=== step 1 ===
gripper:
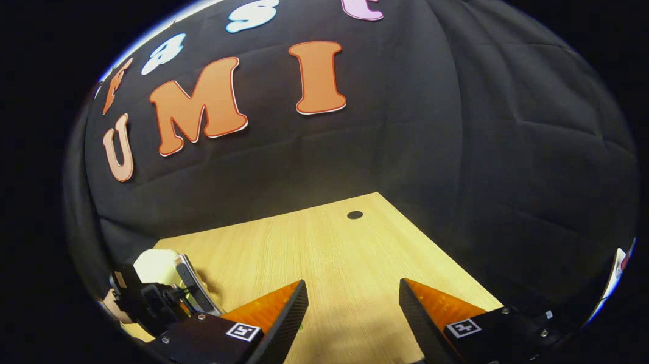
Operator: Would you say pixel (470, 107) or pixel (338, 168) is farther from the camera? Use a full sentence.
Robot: When pixel (470, 107) and pixel (338, 168) are compared by camera distance, the farther is pixel (338, 168).
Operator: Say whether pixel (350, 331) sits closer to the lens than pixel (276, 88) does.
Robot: yes
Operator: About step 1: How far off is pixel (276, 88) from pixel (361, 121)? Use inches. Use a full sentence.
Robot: The direct distance between pixel (361, 121) and pixel (276, 88) works out to 11.6 in.
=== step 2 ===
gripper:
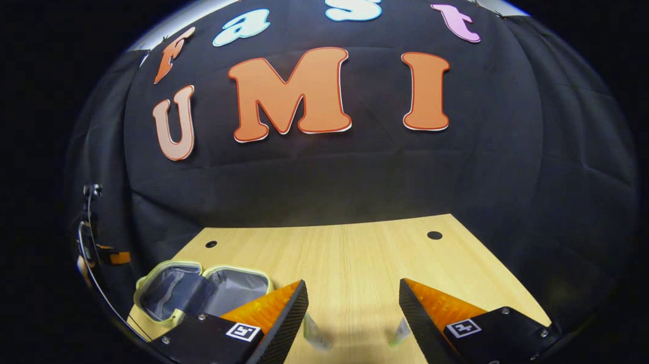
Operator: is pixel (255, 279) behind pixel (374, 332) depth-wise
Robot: yes
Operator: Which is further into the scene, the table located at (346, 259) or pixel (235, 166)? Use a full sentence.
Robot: Of the pair the table located at (346, 259) and pixel (235, 166), the one farther out is pixel (235, 166).
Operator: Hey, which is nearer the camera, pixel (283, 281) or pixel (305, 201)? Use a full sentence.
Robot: Of pixel (283, 281) and pixel (305, 201), nearest the camera position is pixel (283, 281).
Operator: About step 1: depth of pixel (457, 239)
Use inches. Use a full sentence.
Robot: Pixel (457, 239) has a depth from the camera of 23.3 in.
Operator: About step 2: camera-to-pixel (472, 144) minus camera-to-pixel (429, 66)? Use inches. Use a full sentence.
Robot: How much farther pixel (472, 144) is than pixel (429, 66) from the camera: 3.7 in.
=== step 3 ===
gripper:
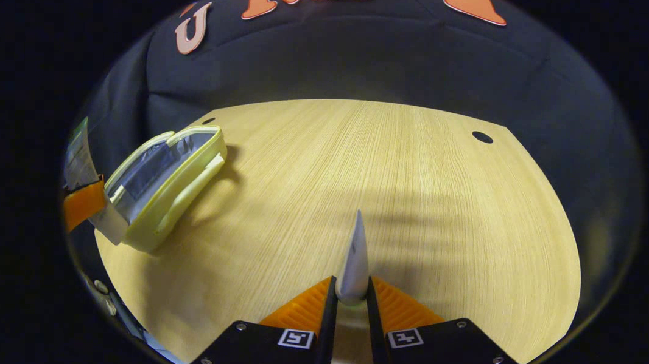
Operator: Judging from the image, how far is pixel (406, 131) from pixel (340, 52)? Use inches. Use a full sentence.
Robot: In the real scene, pixel (406, 131) and pixel (340, 52) are separated by 11.3 in, point to point.
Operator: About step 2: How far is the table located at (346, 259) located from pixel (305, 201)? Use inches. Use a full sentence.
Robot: Pixel (305, 201) lies at a distance from the table located at (346, 259) of about 10.3 in.
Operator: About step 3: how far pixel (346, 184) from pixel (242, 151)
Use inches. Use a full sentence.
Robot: The 3D distance between pixel (346, 184) and pixel (242, 151) comes to 9.6 in.
